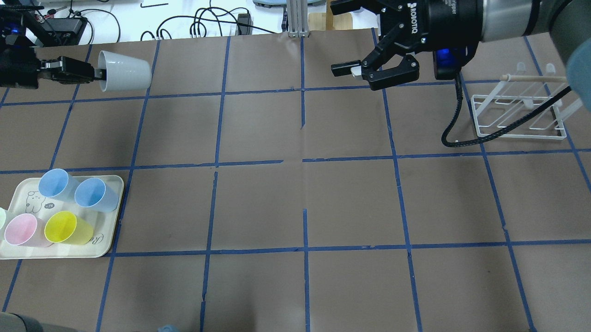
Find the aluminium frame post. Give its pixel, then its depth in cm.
(297, 9), 96.9 cm
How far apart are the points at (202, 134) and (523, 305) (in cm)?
90.4
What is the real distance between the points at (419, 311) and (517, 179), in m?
0.430
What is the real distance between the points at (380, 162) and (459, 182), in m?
0.205
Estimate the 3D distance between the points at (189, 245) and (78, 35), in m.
0.994
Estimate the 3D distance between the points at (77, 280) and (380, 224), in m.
0.754
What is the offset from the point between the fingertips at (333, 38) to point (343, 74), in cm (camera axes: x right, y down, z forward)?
1.0, 5.3, -2.1
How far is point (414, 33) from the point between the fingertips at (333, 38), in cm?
10.3
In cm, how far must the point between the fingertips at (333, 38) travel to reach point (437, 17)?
12.9
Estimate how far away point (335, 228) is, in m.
0.801
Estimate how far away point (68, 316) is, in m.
0.748
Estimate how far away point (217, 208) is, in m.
0.839
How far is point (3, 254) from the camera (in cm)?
81.3
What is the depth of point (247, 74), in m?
1.016
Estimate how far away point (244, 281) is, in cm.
76.2
